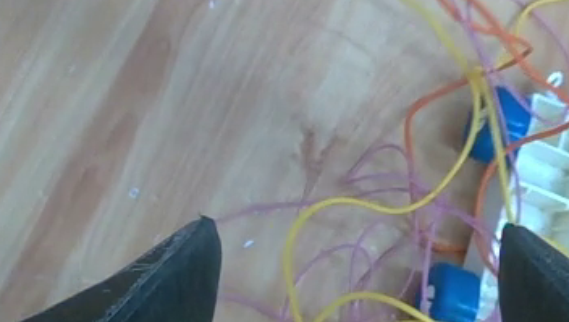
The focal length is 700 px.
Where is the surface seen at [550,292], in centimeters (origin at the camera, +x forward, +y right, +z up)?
(10.5, 4.1, -2.0)

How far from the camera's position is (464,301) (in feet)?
0.710

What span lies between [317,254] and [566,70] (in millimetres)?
124

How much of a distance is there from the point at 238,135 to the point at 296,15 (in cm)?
4.8

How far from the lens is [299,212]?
24.1 cm

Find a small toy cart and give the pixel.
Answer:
(550, 175)

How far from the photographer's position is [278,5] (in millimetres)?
250

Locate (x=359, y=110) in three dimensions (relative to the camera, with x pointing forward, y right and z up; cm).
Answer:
(24.9, 2.7, 1.8)

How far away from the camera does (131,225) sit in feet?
0.758

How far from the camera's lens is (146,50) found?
0.786 feet

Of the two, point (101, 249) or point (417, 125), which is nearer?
point (101, 249)

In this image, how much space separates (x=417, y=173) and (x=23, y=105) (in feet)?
0.438

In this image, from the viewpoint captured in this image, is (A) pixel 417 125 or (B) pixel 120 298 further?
(A) pixel 417 125

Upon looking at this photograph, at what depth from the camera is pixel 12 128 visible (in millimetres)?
229

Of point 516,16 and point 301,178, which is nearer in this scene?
point 301,178

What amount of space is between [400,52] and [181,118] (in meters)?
0.082

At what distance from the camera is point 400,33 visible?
0.256 m

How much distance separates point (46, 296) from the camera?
8.82 inches
